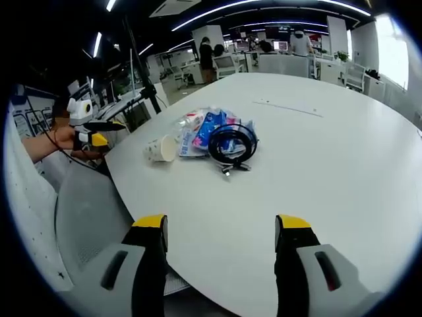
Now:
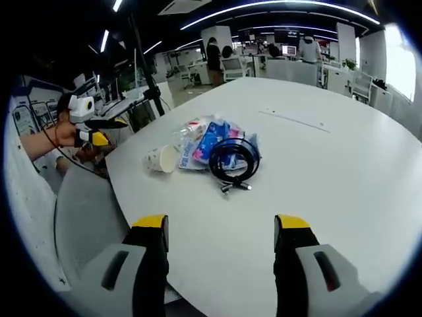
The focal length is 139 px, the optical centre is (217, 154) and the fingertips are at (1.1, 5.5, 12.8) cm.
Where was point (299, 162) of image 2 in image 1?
[295, 143]
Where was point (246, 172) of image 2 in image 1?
[245, 154]
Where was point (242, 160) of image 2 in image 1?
[240, 144]
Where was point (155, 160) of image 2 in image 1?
[156, 150]
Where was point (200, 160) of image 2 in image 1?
[199, 147]
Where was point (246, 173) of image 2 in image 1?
[245, 154]
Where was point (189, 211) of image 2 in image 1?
[191, 195]
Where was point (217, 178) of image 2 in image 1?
[218, 161]
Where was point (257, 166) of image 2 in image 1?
[255, 148]
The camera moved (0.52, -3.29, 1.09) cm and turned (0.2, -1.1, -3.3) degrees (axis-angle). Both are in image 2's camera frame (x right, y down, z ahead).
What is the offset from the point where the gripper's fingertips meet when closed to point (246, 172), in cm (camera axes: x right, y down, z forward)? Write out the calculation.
In image 1: (245, 154)
Lens distortion: small
Corrected for the turn = (245, 154) rotated by (-0.2, 1.1, 3.3) degrees = (248, 156)
Disparity in y = 156 - 172 = -16 px
Pixels from centre = 156 - 154 = 2 px
Depth = (focal length · move down - pixels from centre · move ahead) / disparity = (139 · (-3.29) - 2 · 1.09) / (-16) = (-457.31 - 2.18) / (-16) = -459.49 / (-16) = 28.7 cm
Right of the camera ≈ 6.1 cm
Down from the camera ≈ 3.9 cm
Offset = (right, down, depth) - fingertips = (6.1, 3.9, 28.7) - (1.1, 5.5, 12.8) = (5.0, -1.6, 15.9) cm
Would the fingertips close on that exact spot? no
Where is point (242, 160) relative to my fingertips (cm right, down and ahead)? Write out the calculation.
In image 1: (240, 144)
Lens distortion: small
Corrected for the turn = (240, 144) rotated by (-0.2, 1.1, 3.3) degrees = (243, 146)
Disparity in y = 146 - 160 = -14 px
Pixels from centre = 146 - 154 = -8 px
Depth = (focal length · move down - pixels from centre · move ahead) / disparity = (139 · (-3.29) - (-8) · 1.09) / (-14) = (-457.31 - (-8.72)) / (-14) = -448.59 / (-14) = 32.0 cm
Right of the camera = (x - centre x) · depth / focal length = (242 - 217) · 32.0 / 139 = 5.8 cm
Down from the camera = (y - centre y) · depth / focal length = (160 - 154) · 32.0 / 139 = 1.4 cm
Offset = (right, down, depth) - fingertips = (5.8, 1.4, 32.0) - (1.1, 5.5, 12.8) = (4.7, -4.1, 19.2) cm
Would the fingertips close on that exact spot? no
